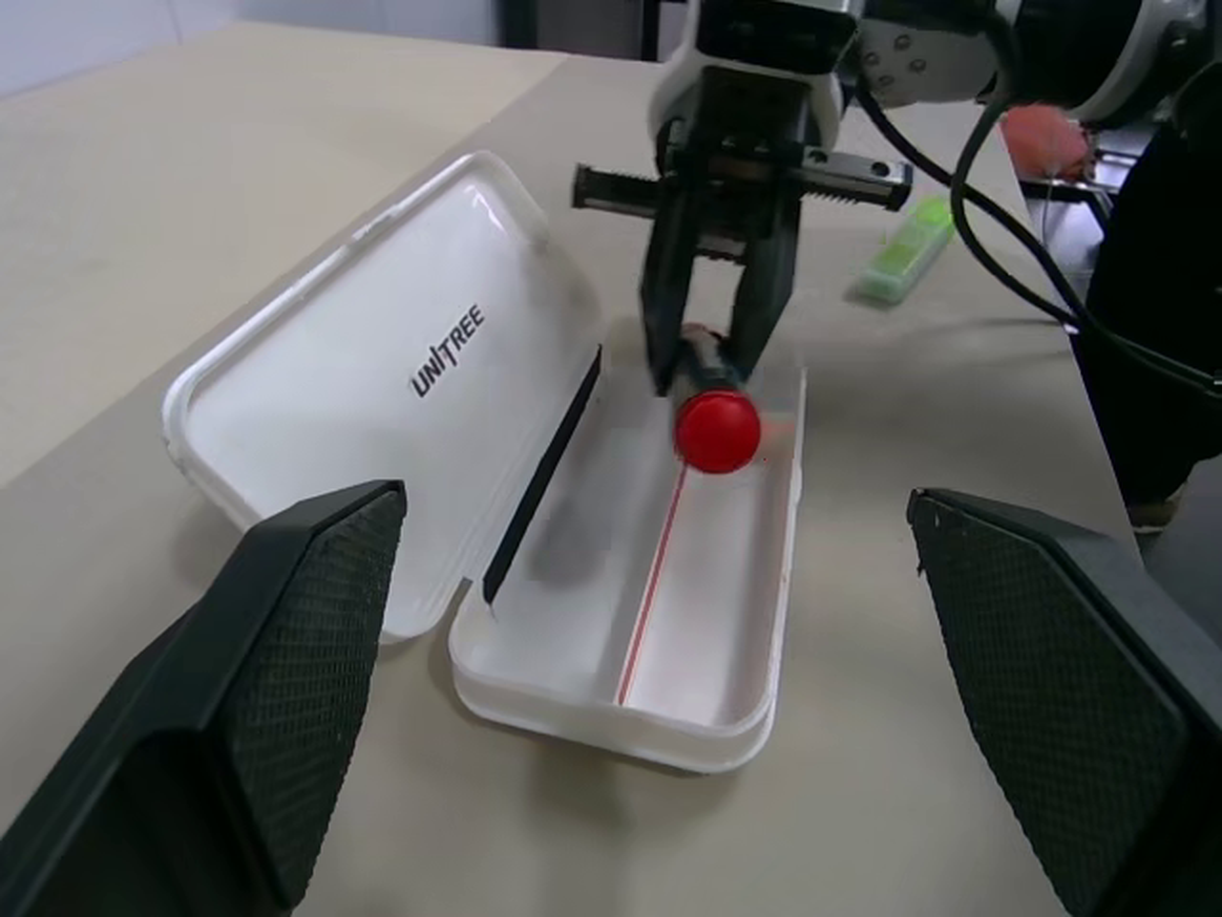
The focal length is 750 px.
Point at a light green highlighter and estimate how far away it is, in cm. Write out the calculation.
Position in the image: (900, 247)
Opposite edges: (889, 237), (929, 267)
Span in the image = sqrt((929 - 889)^2 + (267 - 237)^2) = 50 px
Real span: about 2.7 cm
Depth = focal length * real span / span in the image = 750 * 2.7 / 50 = 40.5 cm
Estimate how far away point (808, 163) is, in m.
0.23
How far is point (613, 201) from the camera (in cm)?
25.5
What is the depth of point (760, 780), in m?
0.19
